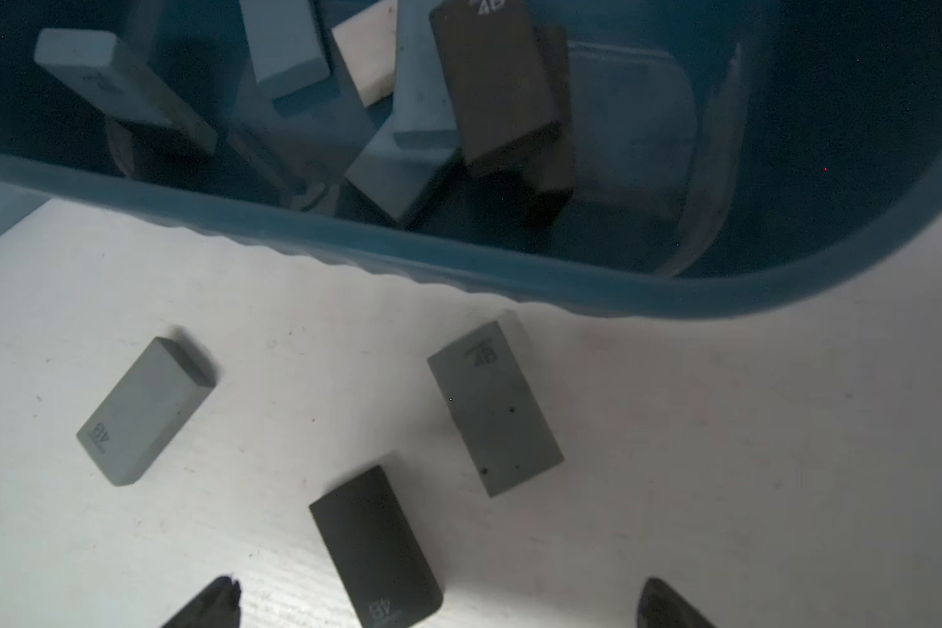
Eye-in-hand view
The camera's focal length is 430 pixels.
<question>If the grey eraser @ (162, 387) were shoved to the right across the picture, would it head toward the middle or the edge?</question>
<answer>The middle.</answer>
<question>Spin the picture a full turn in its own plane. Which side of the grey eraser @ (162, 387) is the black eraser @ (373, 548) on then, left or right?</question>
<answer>Right.</answer>
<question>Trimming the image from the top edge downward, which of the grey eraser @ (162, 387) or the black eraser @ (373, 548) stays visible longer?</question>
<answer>The black eraser.</answer>
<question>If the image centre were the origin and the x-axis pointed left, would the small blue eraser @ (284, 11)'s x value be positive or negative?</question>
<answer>Positive.</answer>
